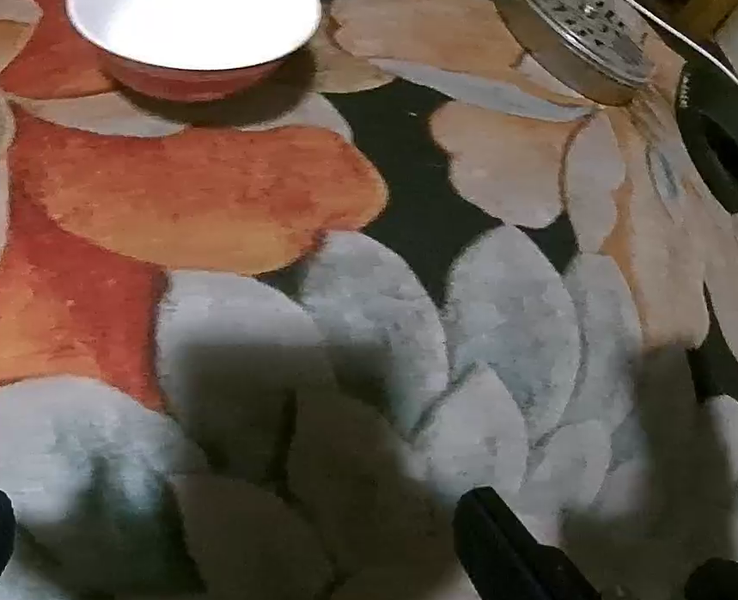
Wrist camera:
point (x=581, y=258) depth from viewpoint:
28 cm
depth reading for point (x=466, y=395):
22 cm
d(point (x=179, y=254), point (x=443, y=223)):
12 cm
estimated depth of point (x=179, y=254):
20 cm
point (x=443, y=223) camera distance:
25 cm
